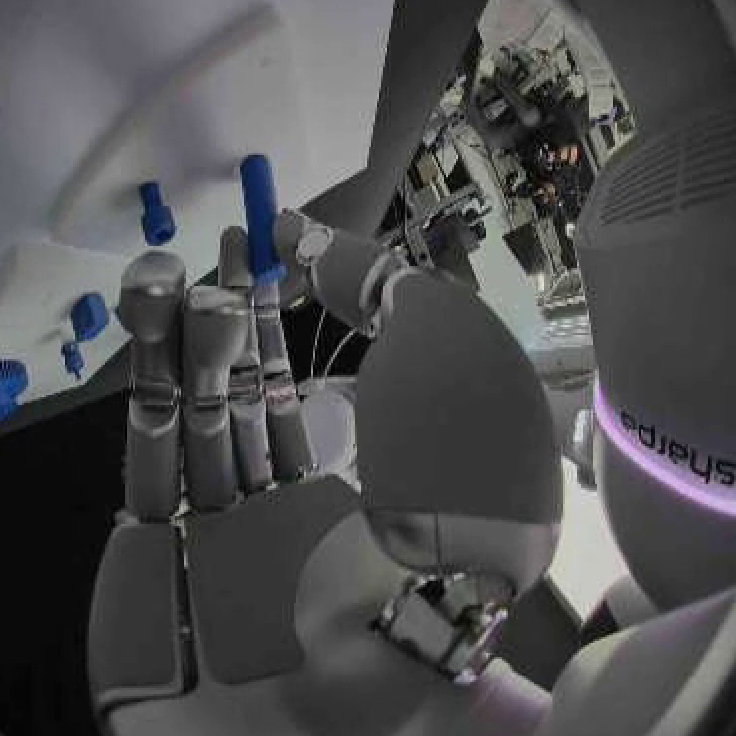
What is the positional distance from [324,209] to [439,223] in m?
1.198

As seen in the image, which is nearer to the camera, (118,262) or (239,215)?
(118,262)

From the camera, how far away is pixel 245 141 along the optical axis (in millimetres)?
92

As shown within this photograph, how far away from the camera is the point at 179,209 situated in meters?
0.100

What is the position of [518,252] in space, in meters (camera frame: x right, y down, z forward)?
(1.699, -0.945, 2.621)

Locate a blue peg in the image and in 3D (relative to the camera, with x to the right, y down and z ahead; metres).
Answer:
(258, 215), at (-0.046, -0.053, 0.101)

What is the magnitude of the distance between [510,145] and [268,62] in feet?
9.036

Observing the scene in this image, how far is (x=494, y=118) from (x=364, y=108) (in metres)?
2.591

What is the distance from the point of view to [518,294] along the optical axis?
2800 millimetres

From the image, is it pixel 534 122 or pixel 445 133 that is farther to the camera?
pixel 534 122

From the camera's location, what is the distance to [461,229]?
4.178ft

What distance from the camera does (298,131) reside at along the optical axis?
0.111 metres

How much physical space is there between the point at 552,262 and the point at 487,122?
4.948 ft

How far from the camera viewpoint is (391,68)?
0.108 meters

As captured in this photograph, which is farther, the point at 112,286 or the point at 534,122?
the point at 534,122

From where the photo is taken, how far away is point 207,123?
0.228 feet

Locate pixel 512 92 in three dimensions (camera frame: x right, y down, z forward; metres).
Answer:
(1.314, -1.744, 1.586)

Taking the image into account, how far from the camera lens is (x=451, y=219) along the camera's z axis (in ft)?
4.183
